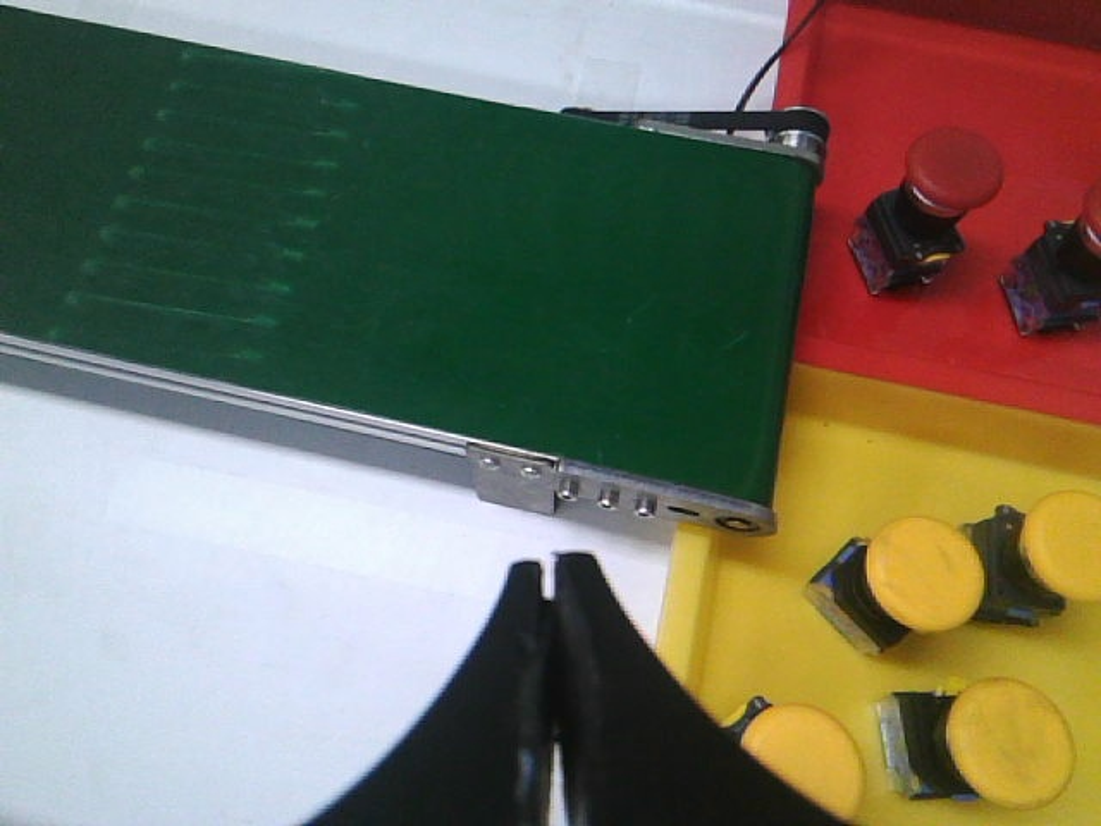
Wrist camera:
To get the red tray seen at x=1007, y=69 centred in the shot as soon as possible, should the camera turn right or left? Right
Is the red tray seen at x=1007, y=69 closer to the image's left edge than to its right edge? No
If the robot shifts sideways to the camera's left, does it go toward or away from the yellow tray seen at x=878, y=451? Away from
